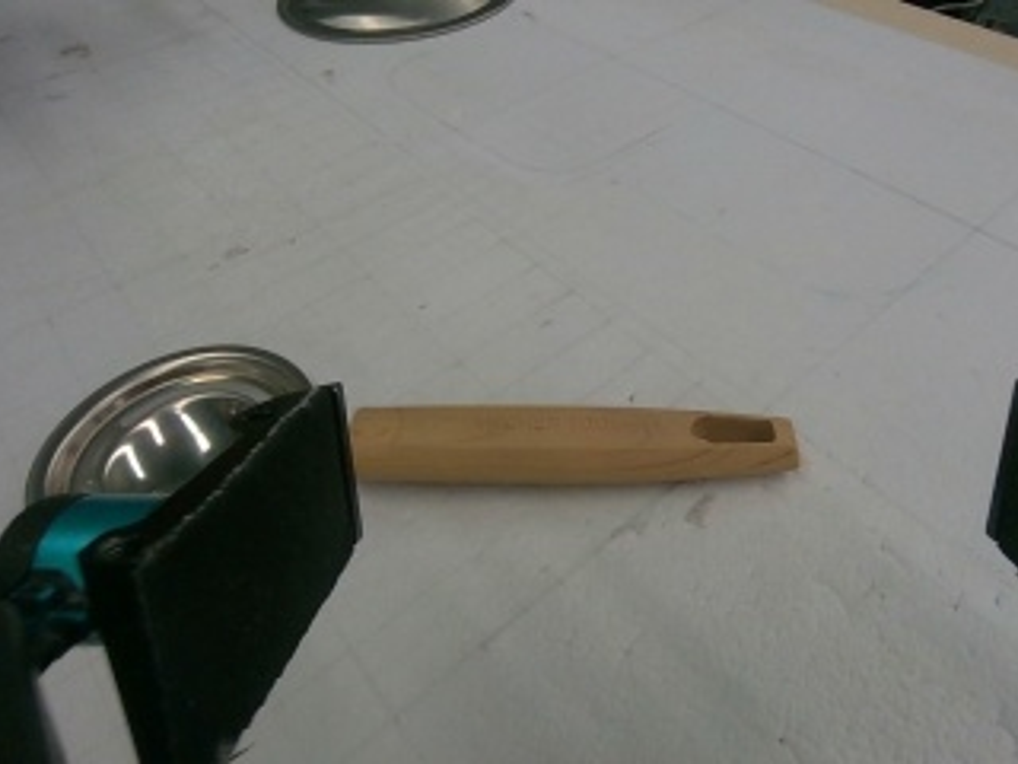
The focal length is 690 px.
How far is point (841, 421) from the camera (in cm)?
19.8
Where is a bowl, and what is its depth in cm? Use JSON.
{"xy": [163, 421], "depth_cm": 20.4}
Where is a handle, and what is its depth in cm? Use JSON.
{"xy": [567, 444], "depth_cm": 17.6}
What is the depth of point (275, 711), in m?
0.151
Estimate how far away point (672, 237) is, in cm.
25.6
